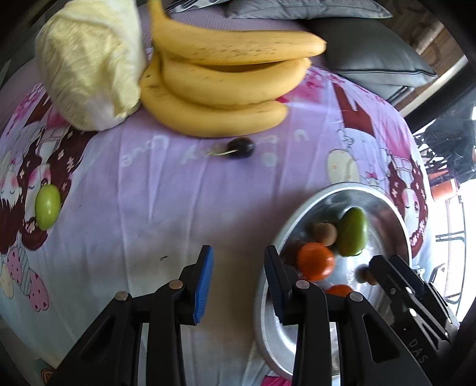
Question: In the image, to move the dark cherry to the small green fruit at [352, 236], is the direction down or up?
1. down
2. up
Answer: 1.

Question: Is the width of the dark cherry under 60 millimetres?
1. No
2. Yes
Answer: 2.

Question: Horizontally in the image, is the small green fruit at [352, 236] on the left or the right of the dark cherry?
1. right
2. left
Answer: 1.

